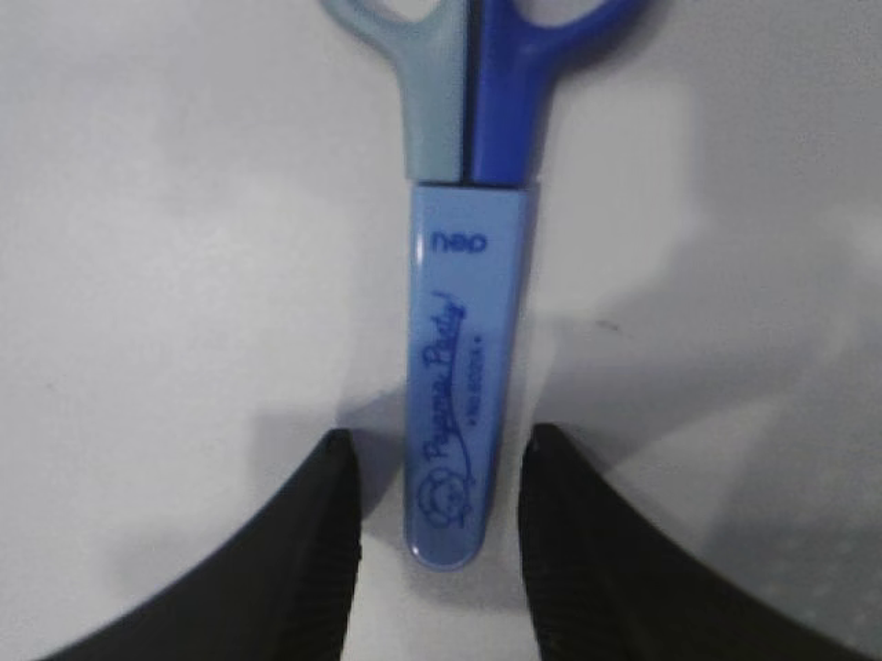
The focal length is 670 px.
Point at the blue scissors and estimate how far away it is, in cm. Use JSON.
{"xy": [476, 68], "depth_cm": 10.3}
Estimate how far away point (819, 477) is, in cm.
11.8
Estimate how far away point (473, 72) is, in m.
0.103
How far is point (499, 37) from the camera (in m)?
0.101
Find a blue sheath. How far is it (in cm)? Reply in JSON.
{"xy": [470, 230], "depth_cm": 10.7}
